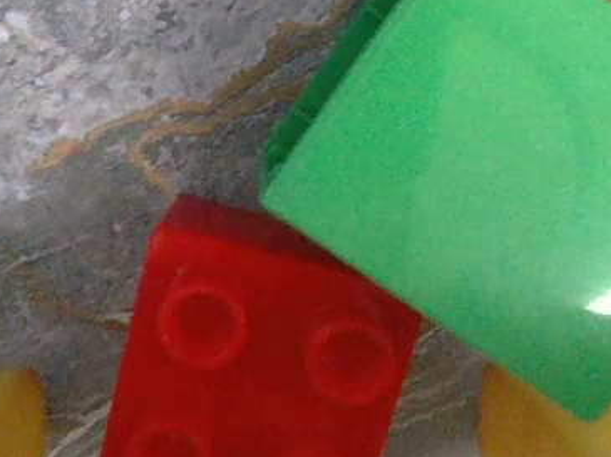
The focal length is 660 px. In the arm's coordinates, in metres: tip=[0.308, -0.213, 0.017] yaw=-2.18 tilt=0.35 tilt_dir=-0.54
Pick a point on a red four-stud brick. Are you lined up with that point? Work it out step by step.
Red four-stud brick: pixel (258, 365)
Where the gripper would land: (258, 403)
Error right in the picture: about 0.000 m
Error up in the picture: about 0.014 m
Picture right, in the arm's axes = (cos(yaw), sin(yaw)) = (cos(-2.18), sin(-2.18)) = (-0.572, -0.820)
Picture up, in the arm's axes = (-sin(yaw), cos(yaw)) = (0.820, -0.572)
Move = error right * picture right + error up * picture up = 0.000 * (-0.572, -0.820) + 0.014 * (0.820, -0.572) = (0.011, -0.008) m
Goal = tip + move = (0.308, -0.213) + (0.011, -0.008) = (0.319, -0.221) m
Distance to move = sqrt(0.011^2 + (-0.008)^2) = 0.014 m
Lined up (within 0.02 m)? 0.014 < 0.02, so yes
